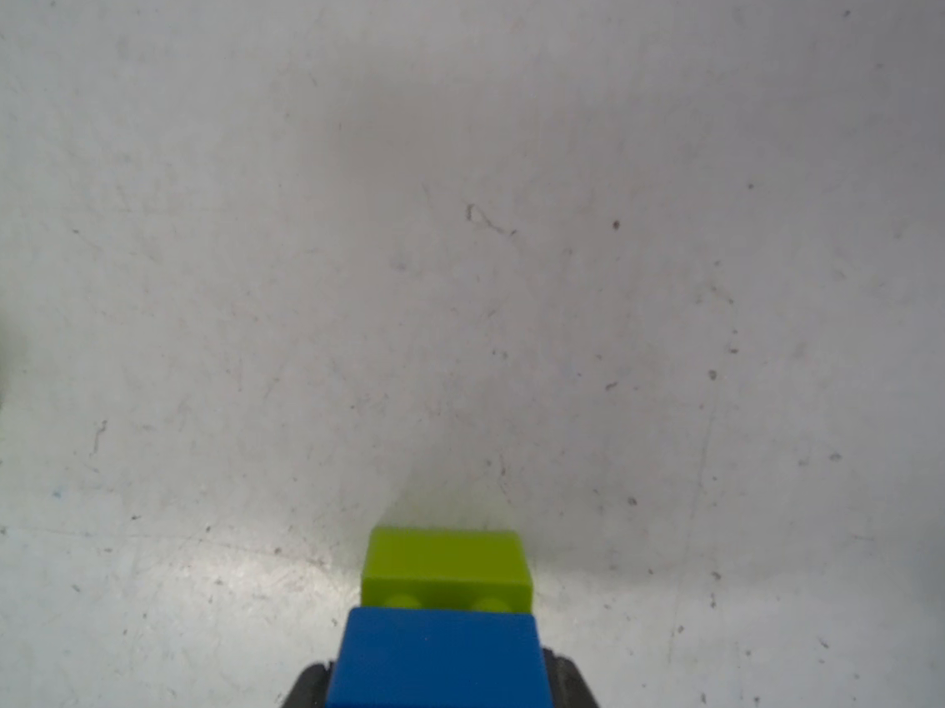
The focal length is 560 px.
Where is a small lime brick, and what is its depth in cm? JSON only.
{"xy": [444, 566], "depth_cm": 10.4}
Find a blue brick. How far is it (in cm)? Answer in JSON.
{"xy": [437, 698], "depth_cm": 7.8}
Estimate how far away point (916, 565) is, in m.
0.120
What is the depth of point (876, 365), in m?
0.112
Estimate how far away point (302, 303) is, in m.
0.110
